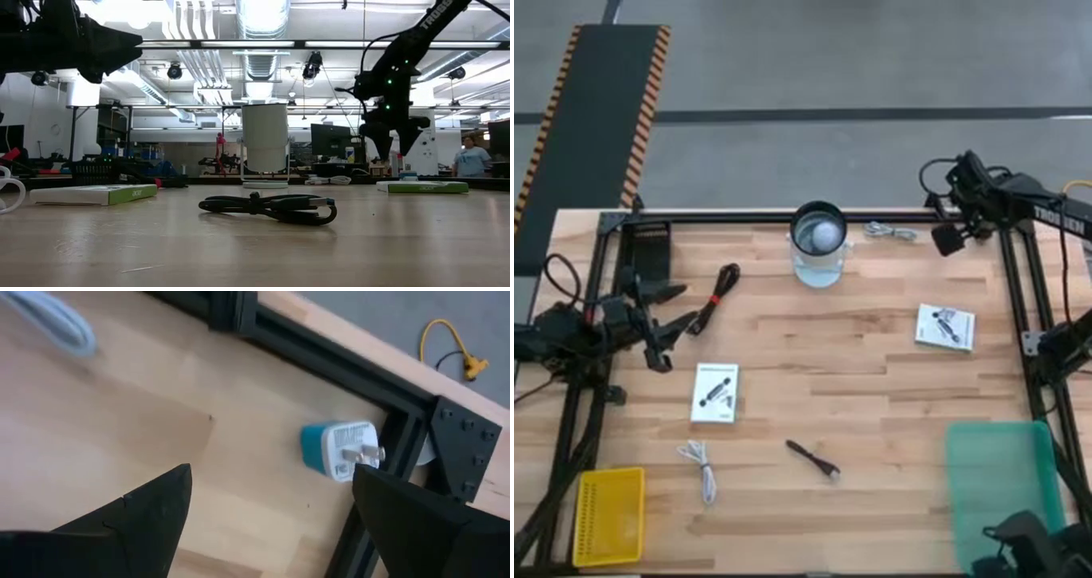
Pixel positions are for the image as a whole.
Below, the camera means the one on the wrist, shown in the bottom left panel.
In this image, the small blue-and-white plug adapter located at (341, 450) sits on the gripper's right.
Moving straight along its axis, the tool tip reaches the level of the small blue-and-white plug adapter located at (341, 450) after 0.036 meters.
